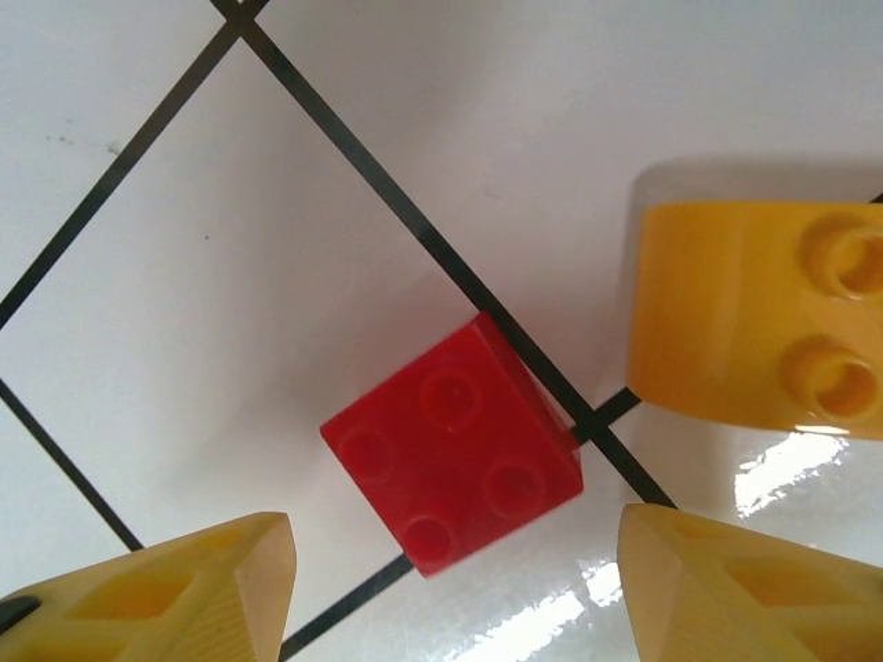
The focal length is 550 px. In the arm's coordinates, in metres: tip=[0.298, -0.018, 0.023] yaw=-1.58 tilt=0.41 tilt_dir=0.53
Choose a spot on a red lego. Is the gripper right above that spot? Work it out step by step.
Red lego: at (453, 462)
Going straight down, the gripper lands at: (453, 537)
Offset right in the image ≈ 0.002 m
Offset up in the image ≈ 0.015 m
Image right, in the arm's axes = (cos(yaw), sin(yaw)) = (cos(-1.58), sin(-1.58)) = (-0.009, -1.000)
Image up, in the arm's axes = (-sin(yaw), cos(yaw)) = (1.000, -0.009)
Move = offset right · image right + offset up · image up = 0.002 · (-0.009, -1.000) + 0.015 · (1.000, -0.009) = (0.015, -0.002) m
New position = tip + move = (0.298, -0.018) + (0.015, -0.002) = (0.313, -0.020) m
Distance to move = √(0.015² + (-0.002)²) = 0.015 m
Lined up (within 0.02 m)? 0.015 < 0.02, so yes
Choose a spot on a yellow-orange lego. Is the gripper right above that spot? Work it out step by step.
Yellow-orange lego: at (752, 317)
Going straight down, the gripper lands at: (453, 537)
Offset right in the image ≈ 0.045 m
Offset up in the image ≈ 0.037 m
Image right, in the arm's axes = (cos(yaw), sin(yaw)) = (cos(-1.58), sin(-1.58)) = (-0.009, -1.000)
Image up, in the arm's axes = (-sin(yaw), cos(yaw)) = (1.000, -0.009)
Move = offset right · image right + offset up · image up = 0.045 · (-0.009, -1.000) + 0.037 · (1.000, -0.009) = (0.037, -0.045) m
New position = tip + move = (0.298, -0.018) + (0.037, -0.045) = (0.335, -0.063) m
Distance to move = √(0.037² + (-0.045)²) = 0.058 m
Lined up (within 0.02 m)? 0.058 ≥ 0.02, so no
